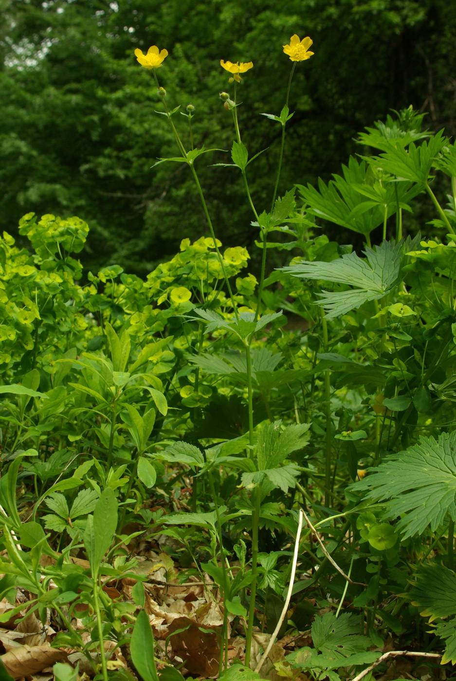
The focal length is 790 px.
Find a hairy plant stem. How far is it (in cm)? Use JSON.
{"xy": [202, 199], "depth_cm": 69.8}
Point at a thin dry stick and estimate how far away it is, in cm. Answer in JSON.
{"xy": [287, 594], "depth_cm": 64.8}
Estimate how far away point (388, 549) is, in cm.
68.2
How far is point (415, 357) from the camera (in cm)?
75.4
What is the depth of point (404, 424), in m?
0.769
